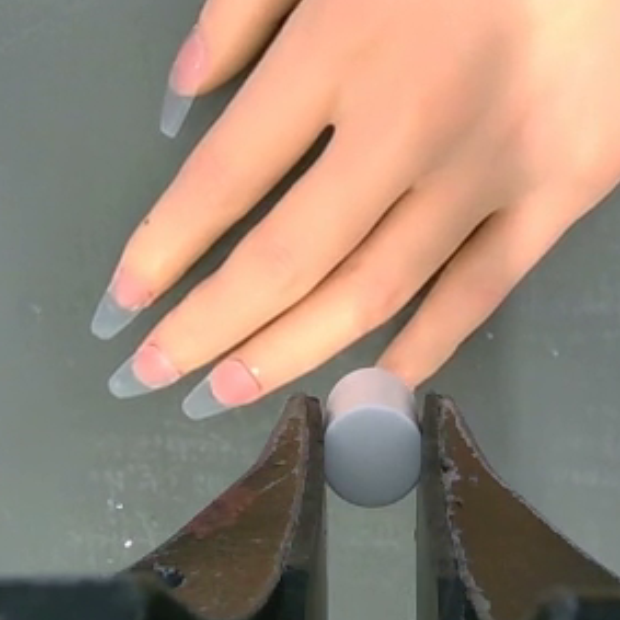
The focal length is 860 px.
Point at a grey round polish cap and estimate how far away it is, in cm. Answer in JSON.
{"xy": [373, 426], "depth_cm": 12.7}
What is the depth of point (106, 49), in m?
0.198
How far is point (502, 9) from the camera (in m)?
0.147
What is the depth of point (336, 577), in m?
0.205
